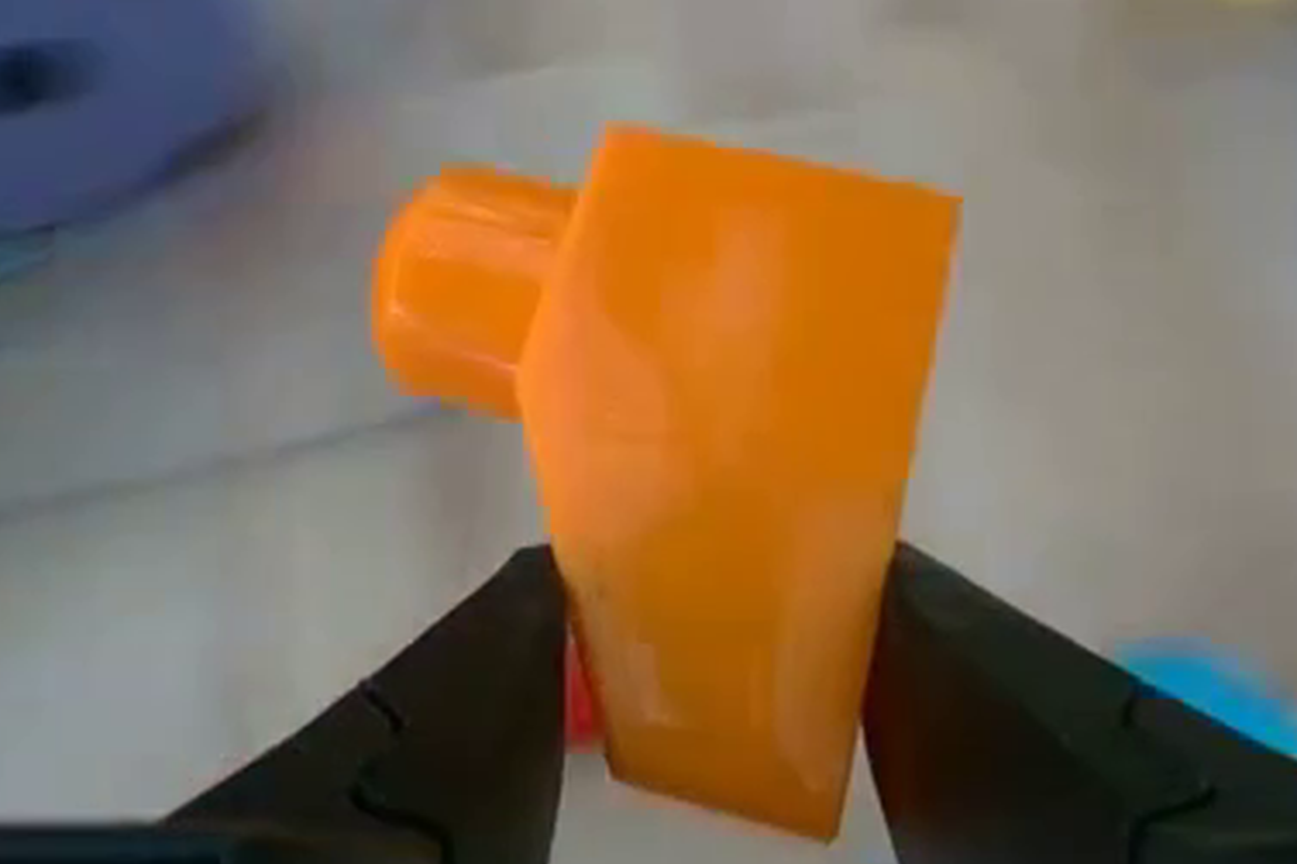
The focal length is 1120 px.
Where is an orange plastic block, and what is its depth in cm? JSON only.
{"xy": [734, 466], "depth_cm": 9.5}
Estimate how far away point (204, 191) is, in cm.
23.3
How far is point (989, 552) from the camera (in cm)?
18.6
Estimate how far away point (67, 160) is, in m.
0.21
